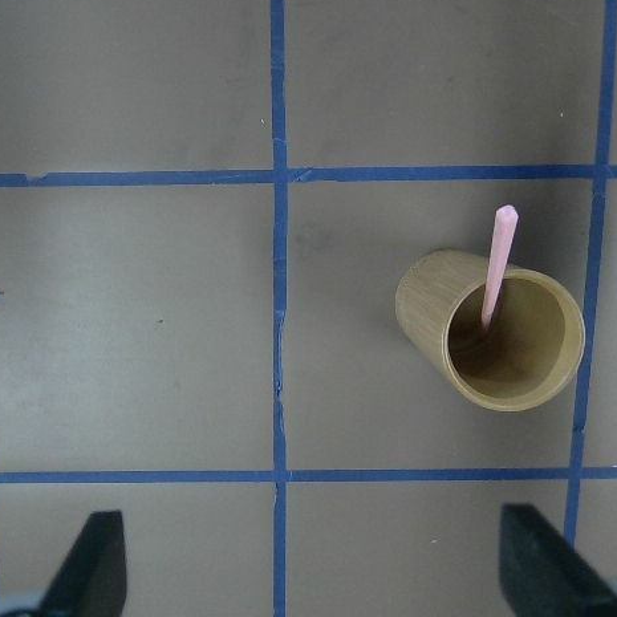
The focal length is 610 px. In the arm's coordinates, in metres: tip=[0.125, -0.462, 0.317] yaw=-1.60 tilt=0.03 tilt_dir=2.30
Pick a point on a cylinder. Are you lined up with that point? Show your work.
Cylinder: at (499, 332)
Where the gripper would land: (288, 326)
Error right in the image ≈ 0.150 m
Error up in the image ≈ -0.002 m
Image right, in the arm's axes = (cos(yaw), sin(yaw)) = (cos(-1.60), sin(-1.60)) = (-0.029, -1.000)
Image up, in the arm's axes = (-sin(yaw), cos(yaw)) = (1.000, -0.029)
Move = error right × image right + error up × image up = 0.150 × (-0.029, -1.000) + (-0.002) × (1.000, -0.029) = (-0.006, -0.150) m
Target = tip + move = (0.125, -0.462) + (-0.006, -0.150) = (0.119, -0.612) m
Distance to move = √((-0.006)² + (-0.150)²) = 0.150 m
Lined up (within 0.02 m)? 0.150 ≥ 0.02, so no
